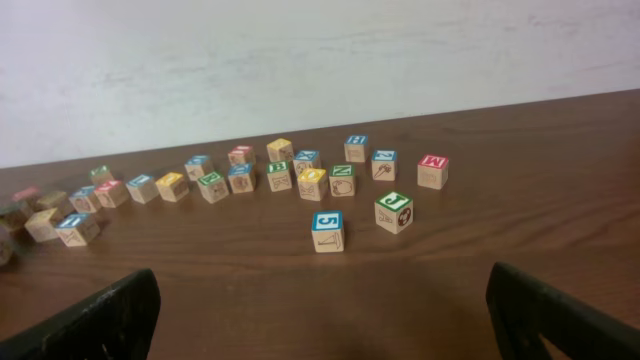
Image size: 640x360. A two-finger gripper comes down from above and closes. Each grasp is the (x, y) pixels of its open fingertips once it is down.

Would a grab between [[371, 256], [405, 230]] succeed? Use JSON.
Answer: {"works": false, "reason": "finger_hits_object"}

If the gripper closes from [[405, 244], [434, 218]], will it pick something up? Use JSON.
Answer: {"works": false, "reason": "misses"}

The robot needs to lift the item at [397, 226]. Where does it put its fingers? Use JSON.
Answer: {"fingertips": [[373, 203], [420, 236]]}

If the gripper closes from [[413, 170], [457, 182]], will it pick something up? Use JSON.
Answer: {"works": true}

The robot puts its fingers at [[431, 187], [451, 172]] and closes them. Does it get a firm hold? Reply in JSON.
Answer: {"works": true}

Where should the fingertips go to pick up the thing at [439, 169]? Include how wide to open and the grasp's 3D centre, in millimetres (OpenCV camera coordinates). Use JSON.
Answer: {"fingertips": [[404, 181], [460, 173]], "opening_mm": 70, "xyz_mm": [147, -2, 411]}

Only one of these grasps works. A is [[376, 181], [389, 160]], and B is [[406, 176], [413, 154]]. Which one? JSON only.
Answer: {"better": "A", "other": "misses"}

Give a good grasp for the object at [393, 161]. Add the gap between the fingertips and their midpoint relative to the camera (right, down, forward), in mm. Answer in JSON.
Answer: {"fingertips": [[366, 171], [405, 171]], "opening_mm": 52, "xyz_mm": [93, -10, 440]}

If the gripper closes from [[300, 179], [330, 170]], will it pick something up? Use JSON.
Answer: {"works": false, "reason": "misses"}

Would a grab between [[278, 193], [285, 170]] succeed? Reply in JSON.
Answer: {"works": true}

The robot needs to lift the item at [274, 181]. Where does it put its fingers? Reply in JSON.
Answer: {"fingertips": [[264, 184], [299, 178]]}

